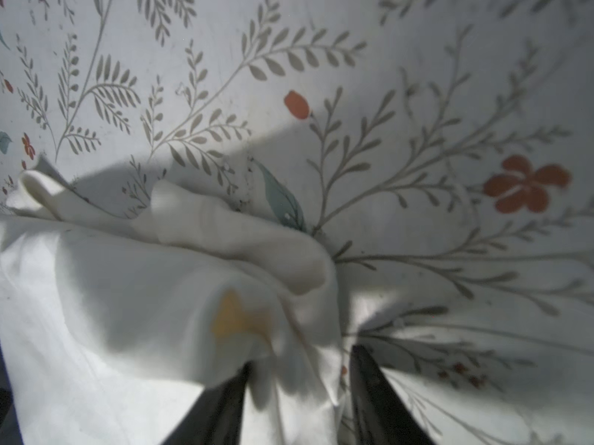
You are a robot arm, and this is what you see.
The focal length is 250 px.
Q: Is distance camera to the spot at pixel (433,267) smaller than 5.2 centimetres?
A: No
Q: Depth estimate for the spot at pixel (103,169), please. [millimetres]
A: About 144 millimetres
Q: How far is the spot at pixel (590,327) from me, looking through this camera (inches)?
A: About 2.4 inches
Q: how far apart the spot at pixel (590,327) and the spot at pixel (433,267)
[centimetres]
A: About 3.7 centimetres
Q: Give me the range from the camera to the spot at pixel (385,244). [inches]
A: About 3.2 inches
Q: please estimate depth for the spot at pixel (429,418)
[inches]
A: About 3.6 inches
